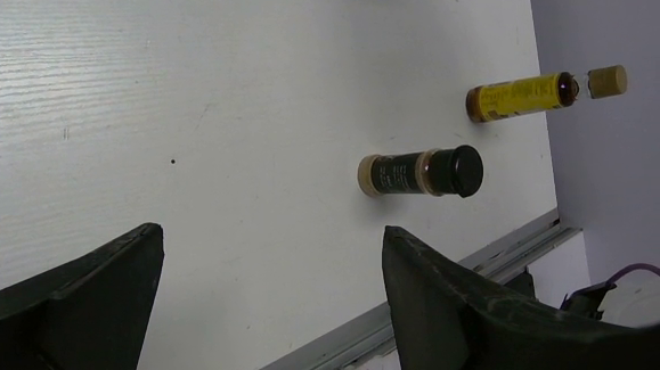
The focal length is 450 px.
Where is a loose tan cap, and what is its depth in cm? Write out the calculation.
Pixel: (608, 79)
Opposite edges: (605, 67), (610, 96)
Span in the image = √((610 − 605)² + (96 − 67)²) = 29 px
Real span ≈ 2.8 cm
Depth = focal length × real span / span in the image = 450 × 2.8 / 29 = 43.4 cm
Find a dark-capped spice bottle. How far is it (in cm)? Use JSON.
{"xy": [421, 173], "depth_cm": 36.4}
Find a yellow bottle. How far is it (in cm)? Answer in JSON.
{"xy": [514, 97], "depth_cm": 48.7}
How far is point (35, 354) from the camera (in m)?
0.07
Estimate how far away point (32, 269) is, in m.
0.26
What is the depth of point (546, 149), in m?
0.65
